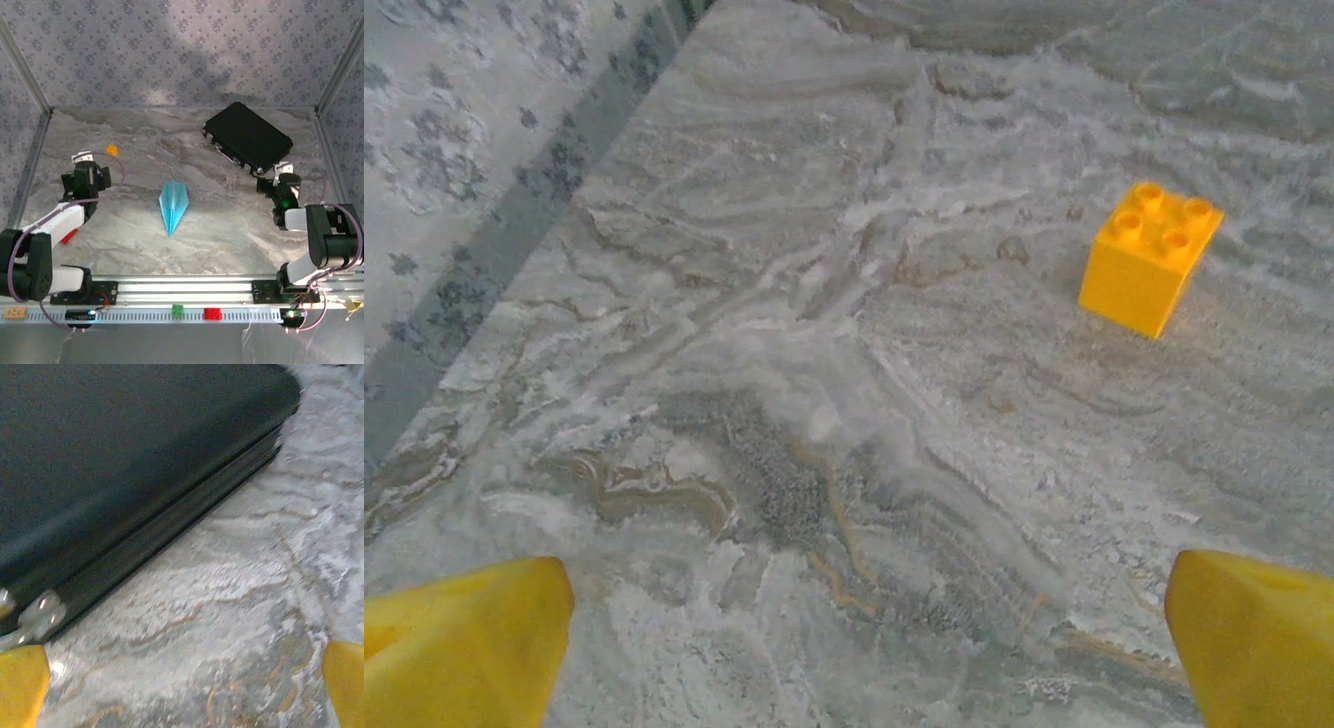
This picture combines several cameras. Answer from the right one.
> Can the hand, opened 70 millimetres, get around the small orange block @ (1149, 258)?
yes
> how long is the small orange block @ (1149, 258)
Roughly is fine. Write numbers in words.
forty-eight millimetres
